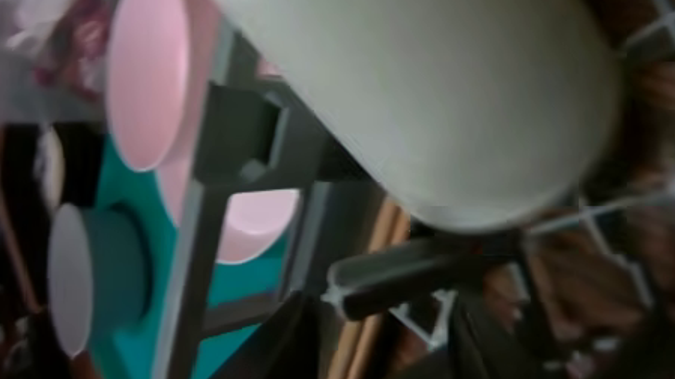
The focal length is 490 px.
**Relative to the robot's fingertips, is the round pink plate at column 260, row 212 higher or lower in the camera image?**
higher

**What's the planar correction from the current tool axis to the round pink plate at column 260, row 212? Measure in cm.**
left by 7.1 centimeters, down by 8.5 centimeters

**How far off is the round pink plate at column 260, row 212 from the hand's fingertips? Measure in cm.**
19.9 centimeters

